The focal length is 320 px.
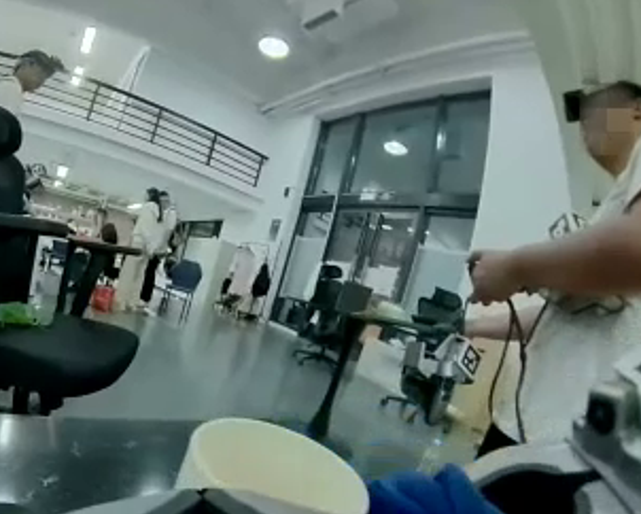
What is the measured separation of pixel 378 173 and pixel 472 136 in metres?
1.572

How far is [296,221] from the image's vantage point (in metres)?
6.391

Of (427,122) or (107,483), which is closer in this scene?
(107,483)

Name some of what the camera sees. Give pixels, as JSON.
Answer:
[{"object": "cream ceramic mug", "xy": [272, 464]}]

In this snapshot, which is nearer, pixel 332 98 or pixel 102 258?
pixel 102 258

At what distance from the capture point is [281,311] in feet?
19.678

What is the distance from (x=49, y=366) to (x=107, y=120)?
587.1cm

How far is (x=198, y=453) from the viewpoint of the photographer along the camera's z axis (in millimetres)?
102

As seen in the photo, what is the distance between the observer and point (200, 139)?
597.9 cm

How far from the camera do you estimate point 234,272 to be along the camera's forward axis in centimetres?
599.6

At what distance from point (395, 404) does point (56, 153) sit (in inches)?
242.94

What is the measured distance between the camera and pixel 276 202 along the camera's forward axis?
21.282 ft

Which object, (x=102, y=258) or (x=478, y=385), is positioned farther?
(x=478, y=385)

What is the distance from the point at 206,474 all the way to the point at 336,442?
1.783 m

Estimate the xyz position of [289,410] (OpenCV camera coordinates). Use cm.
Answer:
(-16.1, 102.7, 201.9)

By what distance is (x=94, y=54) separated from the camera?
4.700 metres

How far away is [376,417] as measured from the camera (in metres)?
2.520

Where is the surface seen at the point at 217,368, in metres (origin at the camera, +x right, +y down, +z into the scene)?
(-0.791, 0.883, 2.363)
